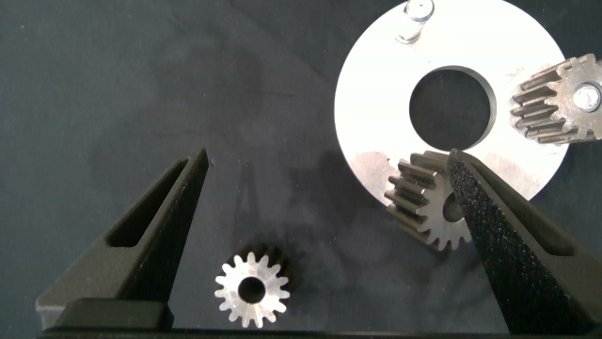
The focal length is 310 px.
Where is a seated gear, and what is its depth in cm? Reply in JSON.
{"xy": [560, 99], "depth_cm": 14.8}
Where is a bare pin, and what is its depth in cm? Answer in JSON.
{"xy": [413, 19], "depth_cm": 15.9}
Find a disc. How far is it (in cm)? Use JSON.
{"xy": [377, 94], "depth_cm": 18.0}
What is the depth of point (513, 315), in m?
0.083
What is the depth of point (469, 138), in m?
0.184
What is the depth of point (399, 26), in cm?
17.6
